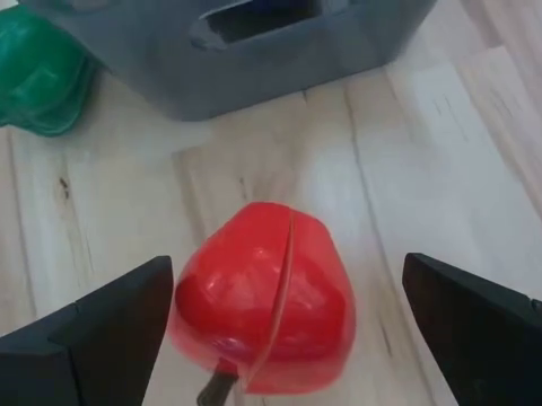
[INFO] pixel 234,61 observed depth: 12 centimeters
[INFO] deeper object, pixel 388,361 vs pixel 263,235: Pixel 388,361
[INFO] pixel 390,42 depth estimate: 14 centimeters
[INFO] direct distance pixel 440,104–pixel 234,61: 9 centimeters
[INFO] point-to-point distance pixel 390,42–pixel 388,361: 12 centimeters
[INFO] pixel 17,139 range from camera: 17 centimeters
